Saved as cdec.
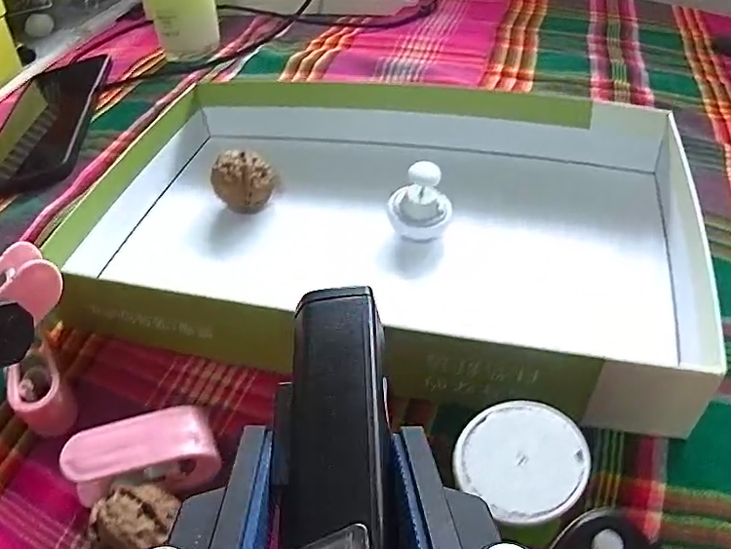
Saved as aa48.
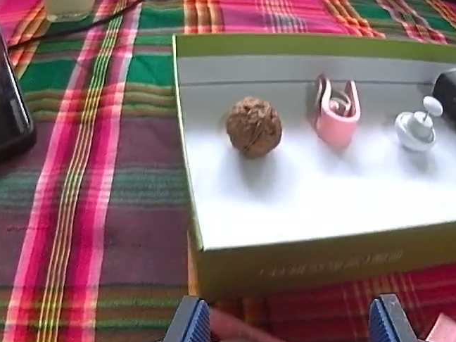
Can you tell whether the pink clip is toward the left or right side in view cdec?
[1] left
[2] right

1

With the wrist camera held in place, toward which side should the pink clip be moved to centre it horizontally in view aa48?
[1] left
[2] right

1

